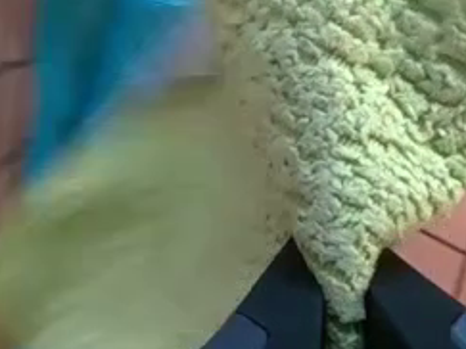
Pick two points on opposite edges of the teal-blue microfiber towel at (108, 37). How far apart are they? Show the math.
Real size ≈ 4.7 cm
Edges: (34, 33), (176, 41)
Size in pixels = √((176 − 34)² + (41 − 33)²) = 142 px
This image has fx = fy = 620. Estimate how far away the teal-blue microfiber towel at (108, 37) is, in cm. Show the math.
Distance from the camera = focal length × real size / size in pixels = 620 × 4.7 / 142 = 20.5 cm
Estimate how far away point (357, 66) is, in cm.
9.1
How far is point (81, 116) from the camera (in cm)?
20.8
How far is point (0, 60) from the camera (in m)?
0.22
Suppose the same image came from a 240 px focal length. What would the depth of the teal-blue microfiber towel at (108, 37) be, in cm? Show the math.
Distance from the camera = focal length × real size / size in pixels = 240 × 4.7 / 142 = 7.9 cm
